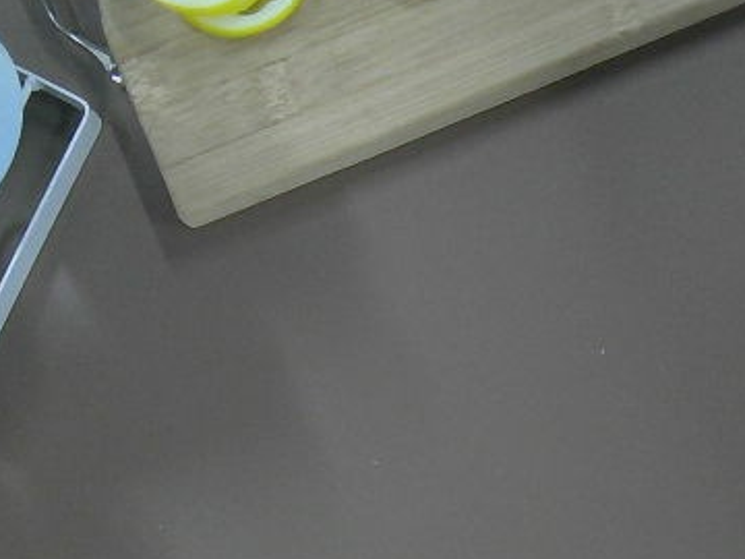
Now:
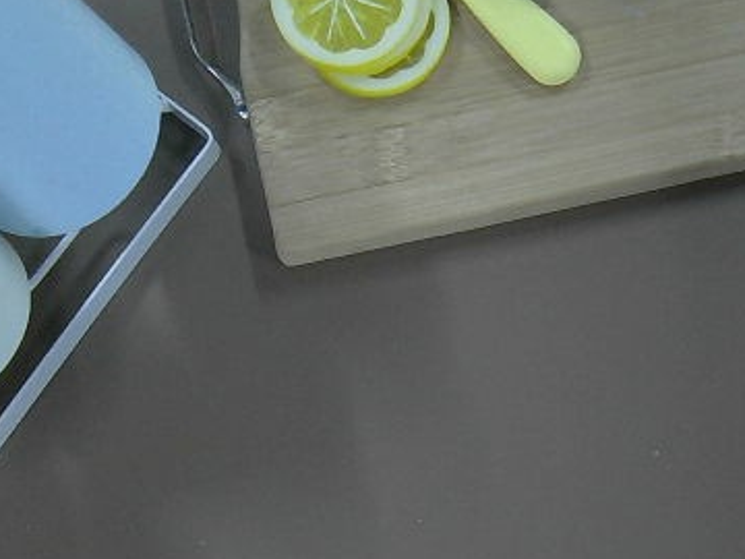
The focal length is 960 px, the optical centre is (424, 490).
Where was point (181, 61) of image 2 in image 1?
[41, 32]
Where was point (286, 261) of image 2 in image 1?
[190, 223]
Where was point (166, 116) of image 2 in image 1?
[36, 95]
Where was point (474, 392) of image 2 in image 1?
[407, 323]
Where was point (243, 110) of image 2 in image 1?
[115, 74]
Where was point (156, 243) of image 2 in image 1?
[53, 228]
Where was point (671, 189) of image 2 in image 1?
[570, 78]
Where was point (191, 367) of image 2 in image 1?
[114, 350]
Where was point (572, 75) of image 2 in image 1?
out of view
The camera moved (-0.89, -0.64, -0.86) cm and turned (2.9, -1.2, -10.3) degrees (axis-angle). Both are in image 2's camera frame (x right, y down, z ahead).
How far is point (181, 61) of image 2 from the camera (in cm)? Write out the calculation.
Same point in image 1: (41, 32)
Lens distortion: small
Corrected for the turn = (41, 32) rotated by (-2.9, 1.2, 10.3) degrees = (154, 36)
Disparity in x = 154 - 181 = -27 px
Pixels from centre = 154 - 424 = -270 px
Depth = (focal length * move right - pixels from centre * move ahead) / disparity = (960 * (-0.89) - (-270) * (-0.86)) / (-27) = (-854.4 - 232.2) / (-27) = -1086.6 / (-27) = 40.2 cm
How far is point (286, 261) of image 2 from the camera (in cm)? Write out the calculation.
Same point in image 1: (190, 223)
Lens distortion: small
Corrected for the turn = (190, 223) rotated by (-2.9, 1.2, 10.3) degrees = (260, 241)
Disparity in x = 260 - 286 = -26 px
Pixels from centre = 260 - 424 = -164 px
Depth = (focal length * move right - pixels from centre * move ahead) / disparity = (960 * (-0.89) - (-164) * (-0.86)) / (-26) = (-854.4 - 141.04) / (-26) = -995.44 / (-26) = 38.3 cm
